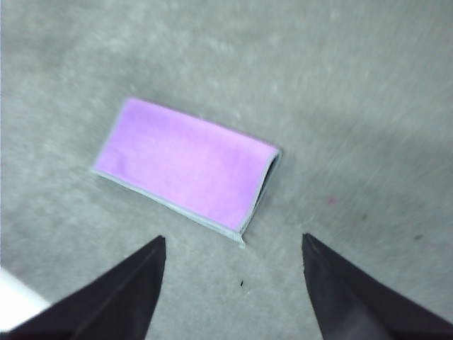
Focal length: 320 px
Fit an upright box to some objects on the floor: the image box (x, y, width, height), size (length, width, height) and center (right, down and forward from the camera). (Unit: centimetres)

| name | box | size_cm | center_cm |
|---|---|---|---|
| folded purple cloth | [93, 98, 188, 144] | [22.2, 11.7, 2.3] | [-5.6, -1.1, 40.5] |

